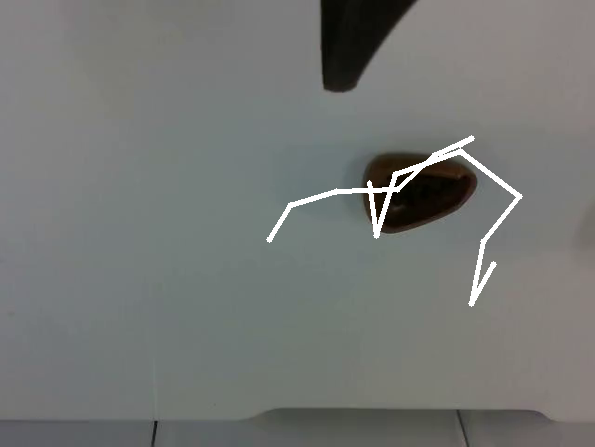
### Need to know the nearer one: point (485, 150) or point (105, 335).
point (485, 150)

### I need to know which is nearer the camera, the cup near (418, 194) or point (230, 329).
the cup near (418, 194)

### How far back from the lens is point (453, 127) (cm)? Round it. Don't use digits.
forty-six centimetres

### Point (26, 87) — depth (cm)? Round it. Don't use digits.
forty-two centimetres

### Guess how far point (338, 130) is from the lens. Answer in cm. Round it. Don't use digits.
forty-six centimetres

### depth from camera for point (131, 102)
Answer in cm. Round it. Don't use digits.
forty-three centimetres

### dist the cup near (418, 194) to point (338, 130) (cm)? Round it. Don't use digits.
ten centimetres

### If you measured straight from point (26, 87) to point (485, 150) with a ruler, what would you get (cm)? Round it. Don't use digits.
thirty-six centimetres

